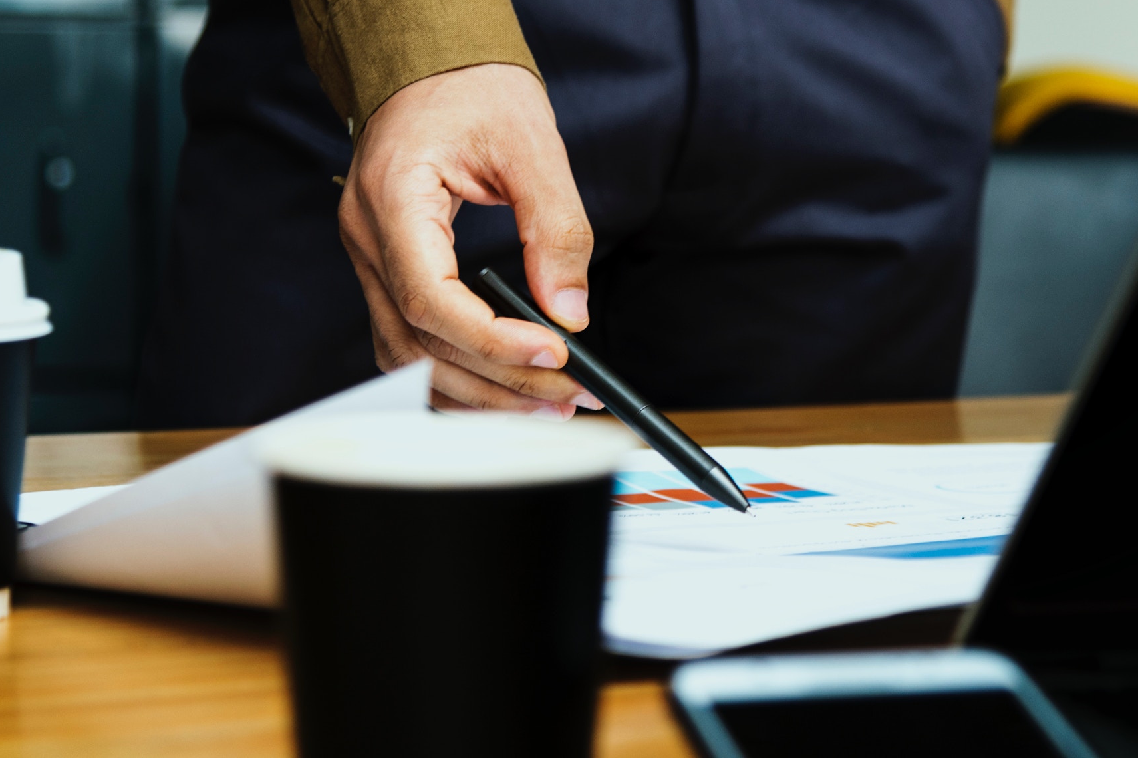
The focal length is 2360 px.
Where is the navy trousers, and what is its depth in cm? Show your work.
Position in the image: (672, 123)
Opposite edges: (175, 230), (1001, 45)
Size in the image = √((1001 − 175)² + (230 − 45)²) = 846 px
Actual size ≈ 47.0 cm
Depth = focal length × actual size / size in the image = 2360 × 47.0 / 846 = 131.1 cm
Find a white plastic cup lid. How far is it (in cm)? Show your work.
Position in the image: (441, 449)
Opposite edges: (257, 449), (628, 449)
Size in the image = 628 − 257 = 371 px
Actual size ≈ 8.0 cm
Depth = focal length × actual size / size in the image = 2360 × 8.0 / 371 = 50.9 cm
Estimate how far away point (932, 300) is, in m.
1.432
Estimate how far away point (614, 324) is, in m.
1.382
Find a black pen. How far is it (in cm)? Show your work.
Position in the image: (624, 401)
Opposite edges: (479, 272), (746, 509)
Size in the image = √((746 − 479)² + (509 − 272)²) = 357 px
Actual size ≈ 13.0 cm
Depth = focal length × actual size / size in the image = 2360 × 13.0 / 357 = 85.9 cm
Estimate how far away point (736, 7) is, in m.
1.291
